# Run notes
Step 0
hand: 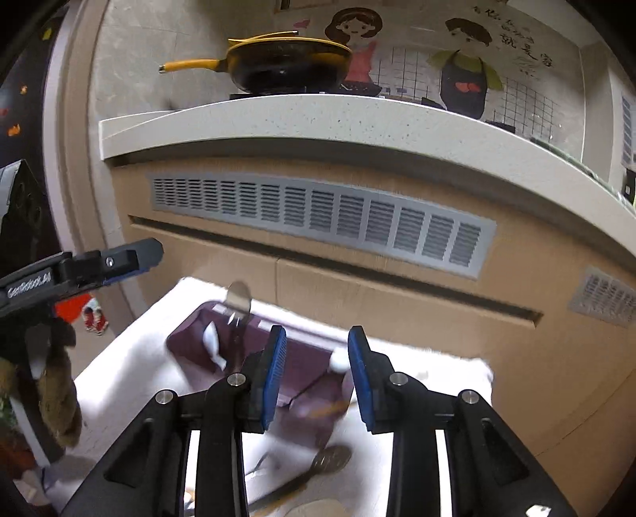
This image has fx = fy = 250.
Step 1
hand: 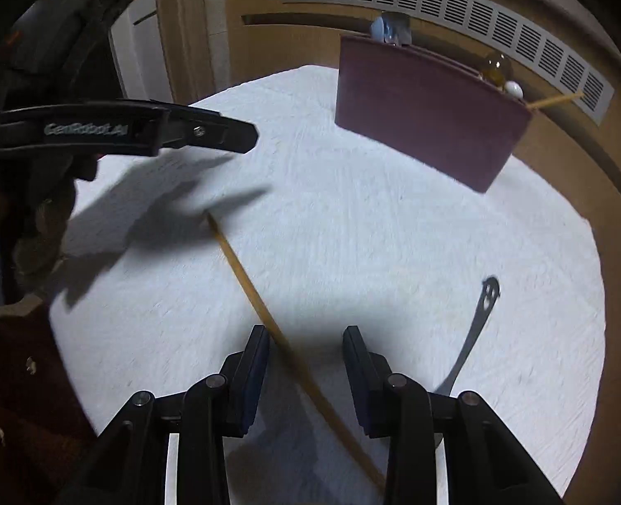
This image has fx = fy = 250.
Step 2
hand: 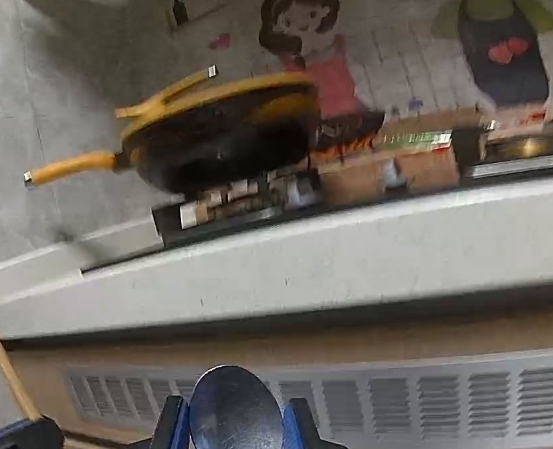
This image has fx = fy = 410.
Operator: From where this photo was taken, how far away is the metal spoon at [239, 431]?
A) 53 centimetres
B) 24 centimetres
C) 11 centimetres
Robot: C)
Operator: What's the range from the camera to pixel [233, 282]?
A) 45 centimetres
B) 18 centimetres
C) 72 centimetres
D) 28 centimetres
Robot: D)
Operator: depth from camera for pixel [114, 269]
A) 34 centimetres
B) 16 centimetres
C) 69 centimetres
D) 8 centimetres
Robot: A)
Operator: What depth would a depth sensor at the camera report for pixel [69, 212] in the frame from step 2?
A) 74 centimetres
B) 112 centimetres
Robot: A)
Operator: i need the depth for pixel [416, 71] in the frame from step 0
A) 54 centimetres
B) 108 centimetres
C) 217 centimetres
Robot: A)
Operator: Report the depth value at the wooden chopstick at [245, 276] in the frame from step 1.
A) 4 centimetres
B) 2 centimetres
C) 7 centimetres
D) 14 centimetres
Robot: D)
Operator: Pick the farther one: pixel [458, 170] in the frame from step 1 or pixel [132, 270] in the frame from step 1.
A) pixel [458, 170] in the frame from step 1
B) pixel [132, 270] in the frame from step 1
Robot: A)
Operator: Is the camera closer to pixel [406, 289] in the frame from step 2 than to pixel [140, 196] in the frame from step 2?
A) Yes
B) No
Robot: A)
